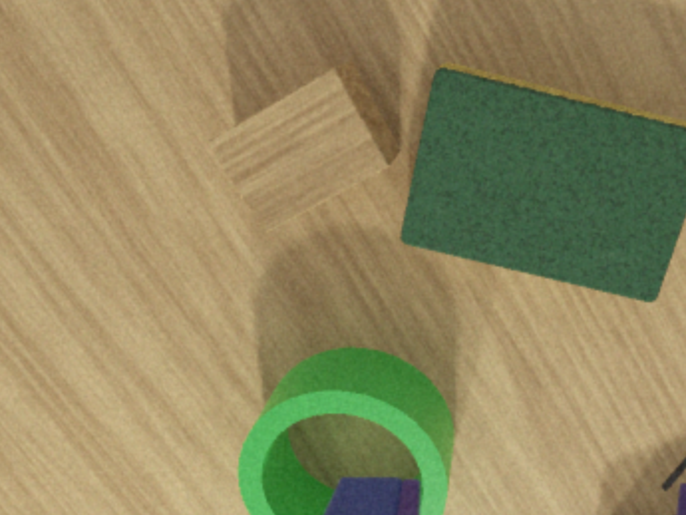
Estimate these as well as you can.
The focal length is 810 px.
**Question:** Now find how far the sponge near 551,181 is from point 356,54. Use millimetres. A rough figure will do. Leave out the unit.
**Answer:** 102

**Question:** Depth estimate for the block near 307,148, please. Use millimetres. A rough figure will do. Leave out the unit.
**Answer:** 340

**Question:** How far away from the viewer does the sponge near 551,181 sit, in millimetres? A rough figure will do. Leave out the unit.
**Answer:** 330

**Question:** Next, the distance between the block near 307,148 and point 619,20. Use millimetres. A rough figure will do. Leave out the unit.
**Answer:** 140

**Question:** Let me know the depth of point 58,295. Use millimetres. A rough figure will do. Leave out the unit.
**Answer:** 427

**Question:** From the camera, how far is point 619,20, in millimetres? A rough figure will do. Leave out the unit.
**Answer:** 337

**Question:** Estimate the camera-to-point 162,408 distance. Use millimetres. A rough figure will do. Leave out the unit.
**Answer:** 437

